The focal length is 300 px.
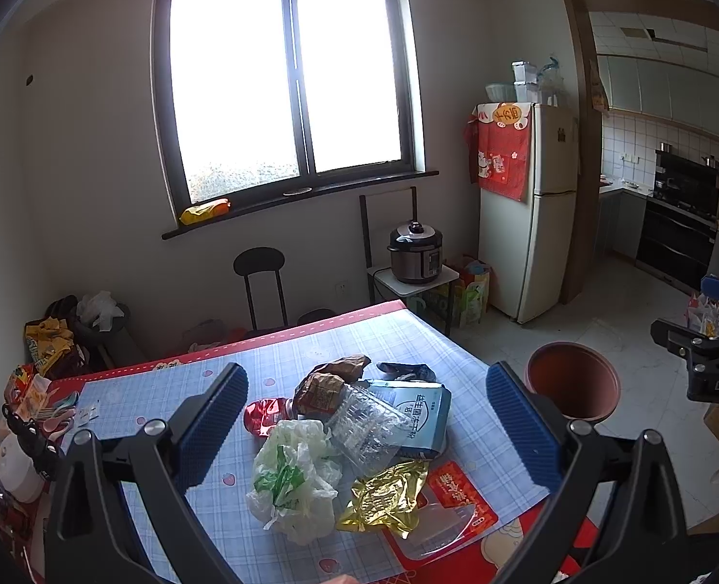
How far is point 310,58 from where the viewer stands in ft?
4.08

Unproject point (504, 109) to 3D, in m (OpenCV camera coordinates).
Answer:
(0.809, -1.026, 1.296)

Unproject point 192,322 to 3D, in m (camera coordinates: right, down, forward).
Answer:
(-0.907, 0.171, 1.435)

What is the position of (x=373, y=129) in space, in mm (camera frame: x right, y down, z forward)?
(79, -984, 1616)

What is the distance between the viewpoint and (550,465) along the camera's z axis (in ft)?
0.20

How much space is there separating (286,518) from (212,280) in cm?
134.0

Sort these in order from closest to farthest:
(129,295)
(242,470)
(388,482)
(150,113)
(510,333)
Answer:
(388,482) < (242,470) < (150,113) < (129,295) < (510,333)

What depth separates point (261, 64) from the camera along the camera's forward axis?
1156 mm

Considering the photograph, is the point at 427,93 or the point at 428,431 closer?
the point at 428,431

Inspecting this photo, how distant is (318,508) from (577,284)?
7.689 feet

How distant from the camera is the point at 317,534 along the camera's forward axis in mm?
308

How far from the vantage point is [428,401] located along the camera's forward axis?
1.482ft

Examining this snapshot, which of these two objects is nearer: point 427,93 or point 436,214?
point 427,93

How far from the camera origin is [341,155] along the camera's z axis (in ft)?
5.26

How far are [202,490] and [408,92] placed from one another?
204.6 cm

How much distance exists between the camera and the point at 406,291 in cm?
149.2

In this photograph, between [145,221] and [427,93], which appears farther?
[427,93]

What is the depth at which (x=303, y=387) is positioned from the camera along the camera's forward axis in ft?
1.70

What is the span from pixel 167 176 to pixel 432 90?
157.1 centimetres

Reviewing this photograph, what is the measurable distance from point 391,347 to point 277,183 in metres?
1.17

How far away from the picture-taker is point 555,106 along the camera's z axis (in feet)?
3.70

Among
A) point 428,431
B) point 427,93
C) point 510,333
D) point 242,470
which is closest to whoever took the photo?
point 428,431

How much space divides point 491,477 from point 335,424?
27.7 cm
